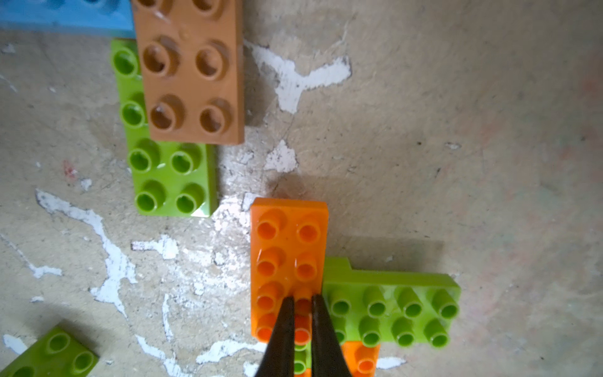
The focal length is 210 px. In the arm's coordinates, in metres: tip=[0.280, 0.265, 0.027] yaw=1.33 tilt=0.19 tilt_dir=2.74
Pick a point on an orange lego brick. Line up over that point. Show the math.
Orange lego brick: pixel (189, 34)
Where the gripper would land: (301, 308)
Error right in the picture ~ -0.036 m
Error up in the picture ~ 0.099 m
Picture right, in the arm's axes = (cos(yaw), sin(yaw)) = (cos(1.33), sin(1.33)) = (0.238, 0.971)
Picture up, in the arm's axes = (-sin(yaw), cos(yaw)) = (-0.971, 0.238)
Move = error right * picture right + error up * picture up = -0.036 * (0.238, 0.971) + 0.099 * (-0.971, 0.238) = (-0.105, -0.011) m
New position = tip + move = (0.280, 0.265) + (-0.105, -0.011) = (0.175, 0.254) m
Distance to move = sqrt((-0.105)**2 + (-0.011)**2) = 0.106 m
Lined up to begin with (within 0.02 m)? 0.106 >= 0.02, so no
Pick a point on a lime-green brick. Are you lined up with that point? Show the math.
Lime-green brick: pixel (172, 168)
Where the gripper would land: (301, 308)
Error right in the picture ~ -0.049 m
Error up in the picture ~ 0.059 m
Picture right, in the arm's axes = (cos(yaw), sin(yaw)) = (cos(1.33), sin(1.33)) = (0.238, 0.971)
Picture up, in the arm's axes = (-sin(yaw), cos(yaw)) = (-0.971, 0.238)
Move = error right * picture right + error up * picture up = -0.049 * (0.238, 0.971) + 0.059 * (-0.971, 0.238) = (-0.069, -0.034) m
New position = tip + move = (0.280, 0.265) + (-0.069, -0.034) = (0.211, 0.231) m
Distance to move = sqrt((-0.069)**2 + (-0.034)**2) = 0.077 m
Lined up (within 0.02 m)? 0.077 >= 0.02, so no
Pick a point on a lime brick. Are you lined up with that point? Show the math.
Lime brick: pixel (400, 308)
Where the gripper would land: (301, 308)
Error right in the picture ~ 0.045 m
Error up in the picture ~ 0.001 m
Picture right, in the arm's axes = (cos(yaw), sin(yaw)) = (cos(1.33), sin(1.33)) = (0.238, 0.971)
Picture up, in the arm's axes = (-sin(yaw), cos(yaw)) = (-0.971, 0.238)
Move = error right * picture right + error up * picture up = 0.045 * (0.238, 0.971) + 0.001 * (-0.971, 0.238) = (0.010, 0.044) m
New position = tip + move = (0.280, 0.265) + (0.010, 0.044) = (0.290, 0.309) m
Distance to move = sqrt(0.010**2 + 0.044**2) = 0.045 m
Lined up (within 0.02 m)? 0.045 >= 0.02, so no
